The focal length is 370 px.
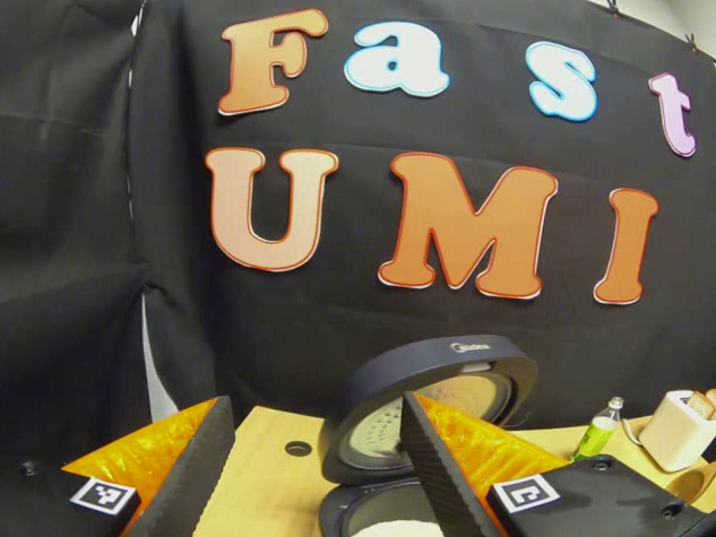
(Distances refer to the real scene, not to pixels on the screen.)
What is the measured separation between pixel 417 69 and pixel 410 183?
0.307m

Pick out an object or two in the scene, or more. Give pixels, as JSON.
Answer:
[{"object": "wooden spoon", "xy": [700, 478]}]

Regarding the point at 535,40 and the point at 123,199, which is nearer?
the point at 535,40

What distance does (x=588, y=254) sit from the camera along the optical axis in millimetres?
716

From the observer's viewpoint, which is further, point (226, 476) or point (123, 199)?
point (123, 199)

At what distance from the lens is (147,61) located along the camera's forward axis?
74.2 cm

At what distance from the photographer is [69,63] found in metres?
0.501

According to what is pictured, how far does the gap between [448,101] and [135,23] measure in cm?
96.6

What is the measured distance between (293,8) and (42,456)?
1366 mm

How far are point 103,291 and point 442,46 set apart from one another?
1042 millimetres

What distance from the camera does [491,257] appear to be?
74.5 cm

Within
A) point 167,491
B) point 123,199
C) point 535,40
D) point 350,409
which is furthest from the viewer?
point 123,199

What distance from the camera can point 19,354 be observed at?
439 millimetres

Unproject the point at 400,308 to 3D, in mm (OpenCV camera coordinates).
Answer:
(97, 100, 799)

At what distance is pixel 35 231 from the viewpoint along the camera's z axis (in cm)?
50.0

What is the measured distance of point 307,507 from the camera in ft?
1.659

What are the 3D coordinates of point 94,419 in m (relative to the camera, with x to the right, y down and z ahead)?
(-0.643, 0.456, 0.660)

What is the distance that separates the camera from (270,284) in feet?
2.813
